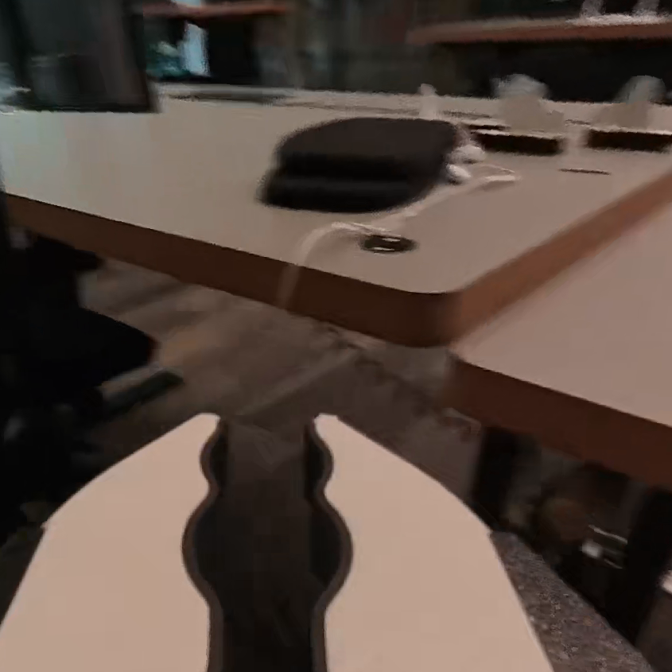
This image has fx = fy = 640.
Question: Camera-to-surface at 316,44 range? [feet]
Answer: 13.9 feet.

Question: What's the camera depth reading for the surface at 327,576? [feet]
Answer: 0.3 feet.

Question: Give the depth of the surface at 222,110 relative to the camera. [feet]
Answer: 3.6 feet.

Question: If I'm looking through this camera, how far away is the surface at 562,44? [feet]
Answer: 7.1 feet.

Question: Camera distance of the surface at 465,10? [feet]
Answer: 15.7 feet.

